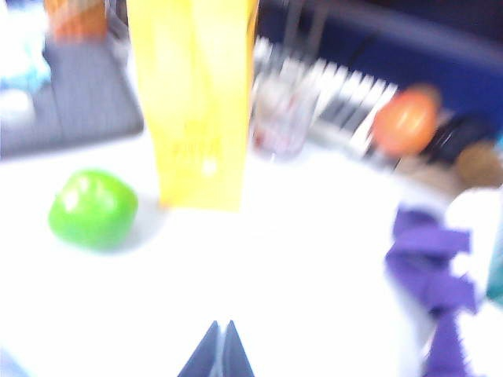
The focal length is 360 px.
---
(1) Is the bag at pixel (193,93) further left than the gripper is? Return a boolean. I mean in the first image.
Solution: True
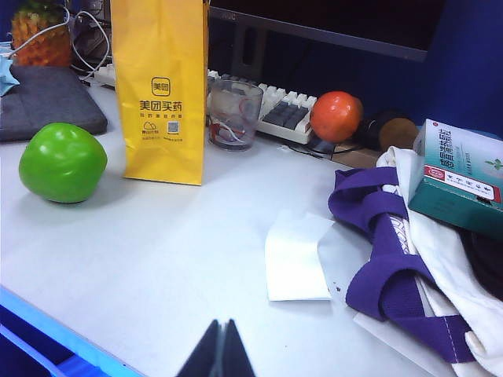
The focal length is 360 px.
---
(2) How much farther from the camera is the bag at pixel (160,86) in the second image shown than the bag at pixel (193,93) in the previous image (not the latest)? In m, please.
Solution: 0.083 meters
